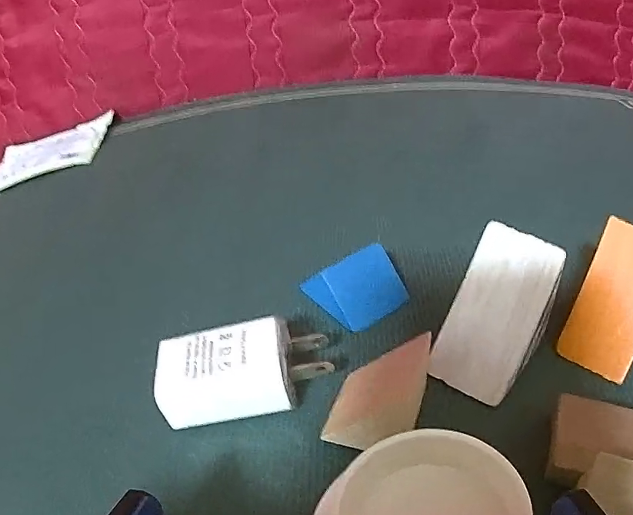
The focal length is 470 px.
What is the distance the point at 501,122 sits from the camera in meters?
0.349

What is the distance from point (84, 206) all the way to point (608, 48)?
54.5 cm

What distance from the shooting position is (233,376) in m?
0.142

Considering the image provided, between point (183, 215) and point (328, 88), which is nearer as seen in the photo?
point (183, 215)

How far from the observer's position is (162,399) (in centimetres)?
14.1

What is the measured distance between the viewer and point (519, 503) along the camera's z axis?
93 mm

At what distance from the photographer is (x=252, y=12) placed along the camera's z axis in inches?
16.88

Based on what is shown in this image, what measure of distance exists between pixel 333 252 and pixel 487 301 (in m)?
0.090

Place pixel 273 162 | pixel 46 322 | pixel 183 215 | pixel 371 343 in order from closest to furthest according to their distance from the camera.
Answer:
pixel 371 343
pixel 46 322
pixel 183 215
pixel 273 162

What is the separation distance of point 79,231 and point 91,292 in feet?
0.256

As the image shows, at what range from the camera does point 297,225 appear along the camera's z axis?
24.7 cm

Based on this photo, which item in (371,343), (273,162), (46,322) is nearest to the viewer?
(371,343)

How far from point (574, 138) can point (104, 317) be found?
0.341 metres

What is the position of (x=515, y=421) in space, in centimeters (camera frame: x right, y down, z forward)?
(6.5, 5.2, 13.8)

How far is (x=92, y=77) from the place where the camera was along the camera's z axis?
1.475 feet

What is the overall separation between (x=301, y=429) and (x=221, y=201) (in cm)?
17.1

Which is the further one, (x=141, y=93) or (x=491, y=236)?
(x=141, y=93)

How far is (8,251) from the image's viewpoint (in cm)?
28.7

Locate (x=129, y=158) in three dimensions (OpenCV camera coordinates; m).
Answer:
(-0.157, -0.088, 0.375)

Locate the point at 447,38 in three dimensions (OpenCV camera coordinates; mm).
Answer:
(127, -233, 445)

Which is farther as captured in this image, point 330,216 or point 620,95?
point 620,95

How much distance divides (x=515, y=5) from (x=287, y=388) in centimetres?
46.8

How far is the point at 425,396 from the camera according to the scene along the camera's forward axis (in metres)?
0.150
